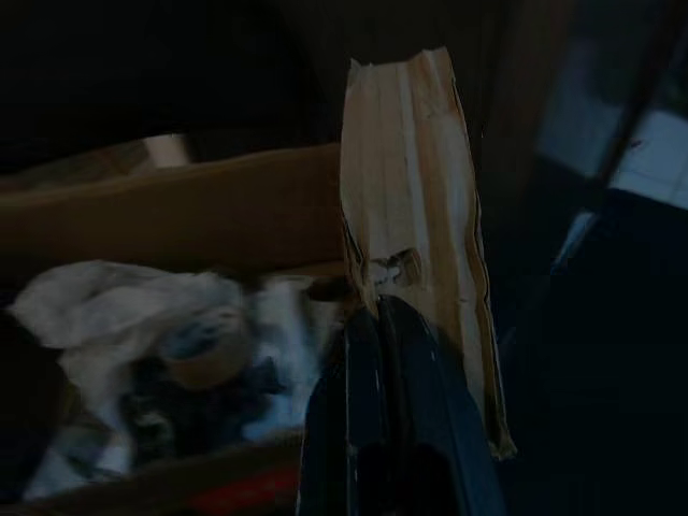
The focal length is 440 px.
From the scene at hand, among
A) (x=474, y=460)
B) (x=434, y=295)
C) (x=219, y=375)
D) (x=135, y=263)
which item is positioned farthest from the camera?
(x=135, y=263)

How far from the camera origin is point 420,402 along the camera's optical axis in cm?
7.3

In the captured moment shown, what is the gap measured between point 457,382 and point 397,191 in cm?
7.1

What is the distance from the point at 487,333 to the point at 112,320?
363mm

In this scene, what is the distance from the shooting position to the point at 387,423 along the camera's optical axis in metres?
0.073

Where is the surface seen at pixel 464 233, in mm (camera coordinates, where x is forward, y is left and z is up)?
(126, -35, 5)

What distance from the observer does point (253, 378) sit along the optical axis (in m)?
0.373

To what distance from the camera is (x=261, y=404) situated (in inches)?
14.50

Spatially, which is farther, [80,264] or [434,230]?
[80,264]

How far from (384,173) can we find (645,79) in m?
0.951

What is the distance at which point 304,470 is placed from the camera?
6.7cm

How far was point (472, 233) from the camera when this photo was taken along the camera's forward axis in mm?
126

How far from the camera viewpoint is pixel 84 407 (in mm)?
418

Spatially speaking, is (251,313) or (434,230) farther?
(251,313)

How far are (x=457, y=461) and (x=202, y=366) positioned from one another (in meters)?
0.320

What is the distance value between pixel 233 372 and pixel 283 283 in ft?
0.339

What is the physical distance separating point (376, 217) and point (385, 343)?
0.159 ft

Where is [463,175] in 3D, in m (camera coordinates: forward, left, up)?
(0.135, -0.037, 0.024)

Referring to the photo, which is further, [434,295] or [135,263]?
[135,263]

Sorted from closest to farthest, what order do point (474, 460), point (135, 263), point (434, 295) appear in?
point (474, 460)
point (434, 295)
point (135, 263)

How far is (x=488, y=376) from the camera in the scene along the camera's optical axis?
111mm

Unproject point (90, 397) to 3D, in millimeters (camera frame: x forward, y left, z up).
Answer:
(381, 218, -125)

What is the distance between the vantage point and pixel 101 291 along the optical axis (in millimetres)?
385
